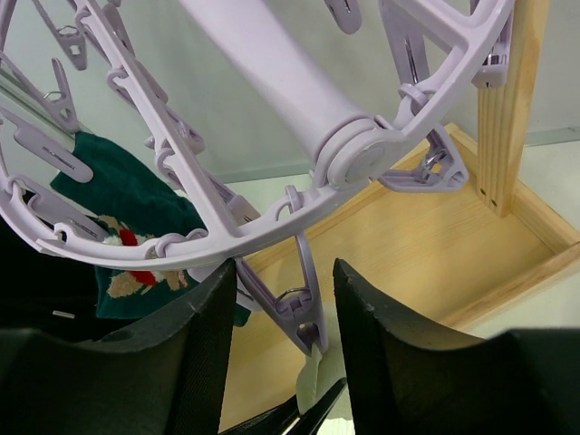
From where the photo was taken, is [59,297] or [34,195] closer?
[34,195]

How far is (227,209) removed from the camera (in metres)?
0.15

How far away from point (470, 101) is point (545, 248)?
0.21 meters

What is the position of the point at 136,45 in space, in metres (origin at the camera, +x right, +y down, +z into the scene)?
(-0.209, -0.237, 0.482)

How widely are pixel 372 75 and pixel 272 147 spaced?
0.23 m

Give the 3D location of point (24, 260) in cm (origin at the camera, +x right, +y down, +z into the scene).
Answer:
(-26.8, 4.3, 35.5)

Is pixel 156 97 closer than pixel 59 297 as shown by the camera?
Yes

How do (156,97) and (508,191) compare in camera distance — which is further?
(508,191)

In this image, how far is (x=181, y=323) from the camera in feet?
0.27

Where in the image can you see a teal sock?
(127, 217)

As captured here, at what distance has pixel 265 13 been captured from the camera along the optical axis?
0.13 meters

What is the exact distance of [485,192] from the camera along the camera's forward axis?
0.45 meters

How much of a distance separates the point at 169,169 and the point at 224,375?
3.68 inches

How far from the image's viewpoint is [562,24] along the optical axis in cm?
37.5

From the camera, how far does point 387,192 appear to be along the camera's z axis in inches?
21.41

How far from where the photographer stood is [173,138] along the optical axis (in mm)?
161

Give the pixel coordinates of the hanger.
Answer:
(272, 91)

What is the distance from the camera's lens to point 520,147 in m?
0.34
